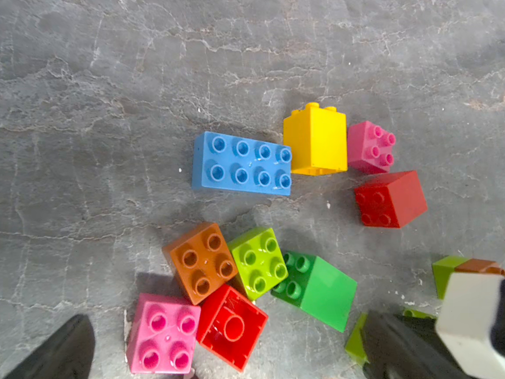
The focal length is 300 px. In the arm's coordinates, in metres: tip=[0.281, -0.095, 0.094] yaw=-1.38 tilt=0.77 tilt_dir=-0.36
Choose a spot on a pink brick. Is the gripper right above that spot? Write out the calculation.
Pink brick: at (163, 334)
Going straight down, the gripper lands at: (157, 279)
Gap right in the picture ≈ -0.001 m
Gap up in the picture ≈ -0.022 m
Picture right, in the arm's axes = (cos(yaw), sin(yaw)) = (cos(-1.38), sin(-1.38)) = (0.190, -0.982)
Picture up, in the arm's axes = (-sin(yaw), cos(yaw)) = (0.982, 0.190)
Move = gap right × picture right + gap up × picture up = -0.001 × (0.190, -0.982) + (-0.022) × (0.982, 0.190) = (-0.022, -0.003) m
Goal = tip + move = (0.281, -0.095) + (-0.022, -0.003) = (0.259, -0.098) m
Length of the move = √((-0.022)² + (-0.003)²) = 0.022 m
Lined up (within 0.02 m)? 0.022 ≥ 0.02, so no
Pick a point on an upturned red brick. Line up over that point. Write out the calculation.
Upturned red brick: at (231, 327)
Going straight down, the gripper lands at: (157, 279)
Gap right in the picture ≈ 0.038 m
Gap up in the picture ≈ -0.025 m
Picture right, in the arm's axes = (cos(yaw), sin(yaw)) = (cos(-1.38), sin(-1.38)) = (0.190, -0.982)
Picture up, in the arm's axes = (-sin(yaw), cos(yaw)) = (0.982, 0.190)
Move = gap right × picture right + gap up × picture up = 0.038 × (0.190, -0.982) + (-0.025) × (0.982, 0.190) = (-0.017, -0.042) m
Goal = tip + move = (0.281, -0.095) + (-0.017, -0.042) = (0.264, -0.137) m
Length of the move = √((-0.017)² + (-0.042)²) = 0.045 m
Lined up before moving (within 0.02 m)? 0.045 ≥ 0.02, so no
